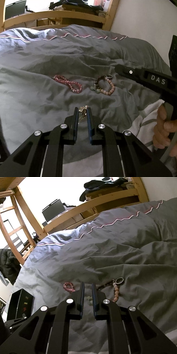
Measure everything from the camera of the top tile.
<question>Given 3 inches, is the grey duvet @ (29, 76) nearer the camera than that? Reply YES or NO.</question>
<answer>NO</answer>
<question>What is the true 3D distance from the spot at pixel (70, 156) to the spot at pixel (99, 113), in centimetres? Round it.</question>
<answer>11 centimetres</answer>
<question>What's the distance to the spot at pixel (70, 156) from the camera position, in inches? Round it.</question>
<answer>4 inches</answer>
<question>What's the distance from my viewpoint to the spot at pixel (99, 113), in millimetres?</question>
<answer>177 millimetres</answer>
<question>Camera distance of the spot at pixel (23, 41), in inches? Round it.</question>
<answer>10 inches</answer>
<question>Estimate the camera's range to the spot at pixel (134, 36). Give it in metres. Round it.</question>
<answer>0.63 metres</answer>
